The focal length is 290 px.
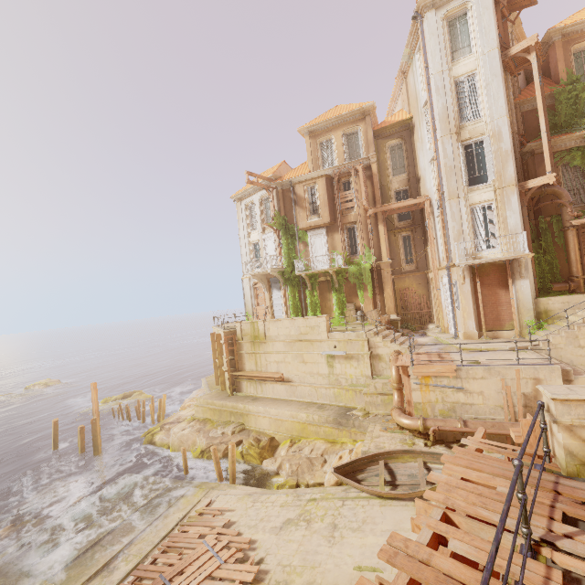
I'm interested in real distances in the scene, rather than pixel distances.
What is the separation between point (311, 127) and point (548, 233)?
61.1 feet

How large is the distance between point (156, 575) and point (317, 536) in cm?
591

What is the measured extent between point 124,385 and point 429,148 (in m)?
52.2

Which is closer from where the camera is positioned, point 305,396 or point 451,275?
point 451,275

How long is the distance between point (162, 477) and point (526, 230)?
88.9ft

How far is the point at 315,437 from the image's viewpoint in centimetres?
1723

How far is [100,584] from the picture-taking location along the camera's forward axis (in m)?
10.9

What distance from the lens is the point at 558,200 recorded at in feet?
53.4

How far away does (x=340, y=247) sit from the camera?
24.3 metres

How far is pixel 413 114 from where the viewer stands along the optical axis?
22.6 meters

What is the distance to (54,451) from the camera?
76.9 ft

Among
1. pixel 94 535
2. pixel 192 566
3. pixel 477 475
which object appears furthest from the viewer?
pixel 94 535

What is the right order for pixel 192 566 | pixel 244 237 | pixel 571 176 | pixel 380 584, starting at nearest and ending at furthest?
pixel 380 584
pixel 192 566
pixel 571 176
pixel 244 237

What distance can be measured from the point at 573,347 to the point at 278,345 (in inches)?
629

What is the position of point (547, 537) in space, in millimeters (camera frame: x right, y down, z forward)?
(2816, 2696, 3225)

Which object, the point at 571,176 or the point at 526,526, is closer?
the point at 526,526

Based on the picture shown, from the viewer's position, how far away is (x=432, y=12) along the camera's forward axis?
17688mm

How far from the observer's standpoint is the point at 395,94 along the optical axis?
25.8 m

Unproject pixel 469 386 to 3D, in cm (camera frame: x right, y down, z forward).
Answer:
(746, 395, 1234)

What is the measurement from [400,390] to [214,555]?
33.8 ft

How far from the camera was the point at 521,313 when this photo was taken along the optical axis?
52.3 feet

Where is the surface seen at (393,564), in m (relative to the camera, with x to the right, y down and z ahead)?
(1.07, 2.89, 3.11)

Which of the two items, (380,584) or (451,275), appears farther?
(451,275)
